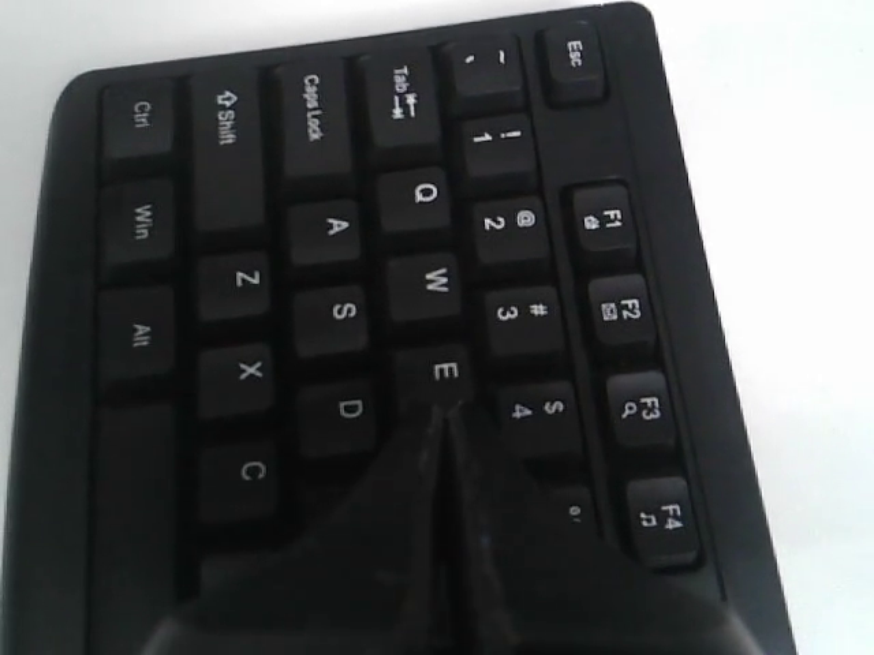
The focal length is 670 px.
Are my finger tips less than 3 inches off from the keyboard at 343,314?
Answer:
Yes
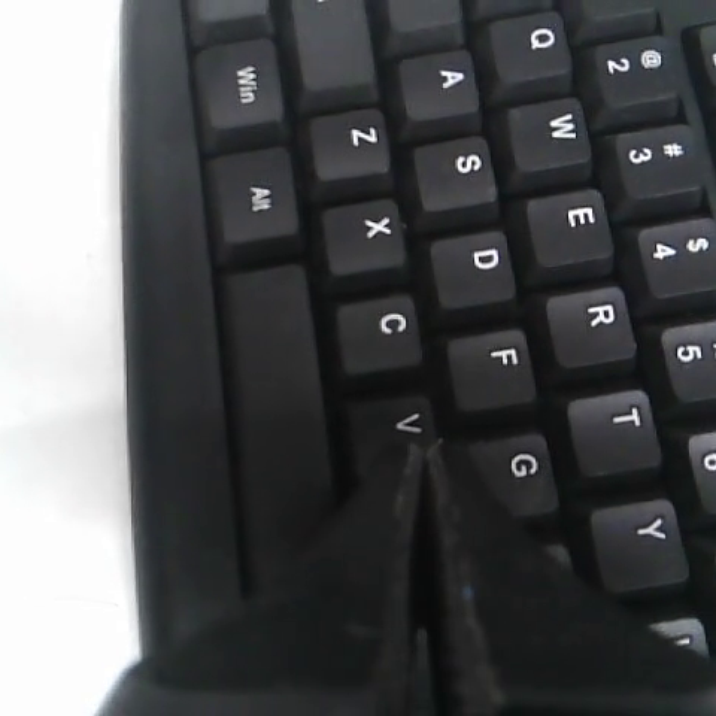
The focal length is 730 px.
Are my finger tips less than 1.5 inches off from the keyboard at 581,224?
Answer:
No
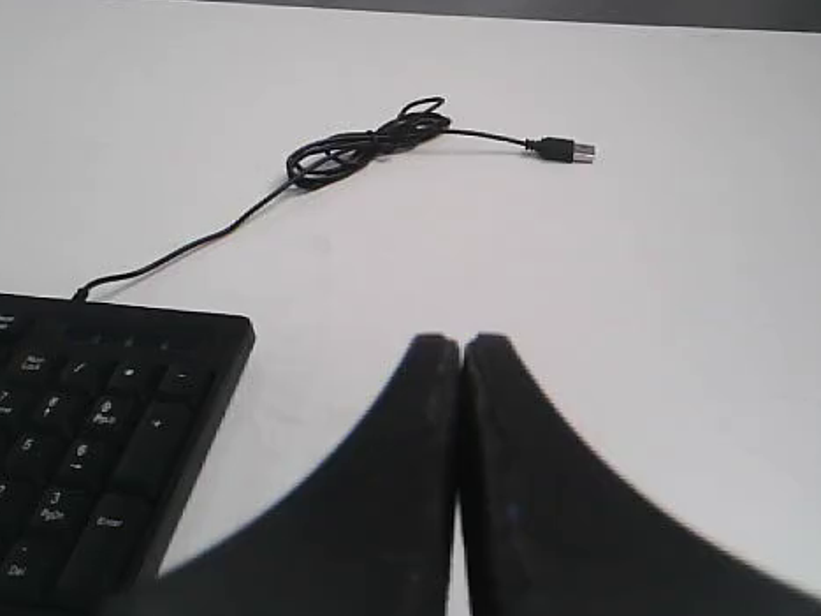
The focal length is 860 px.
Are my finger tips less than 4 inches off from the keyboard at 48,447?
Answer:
No
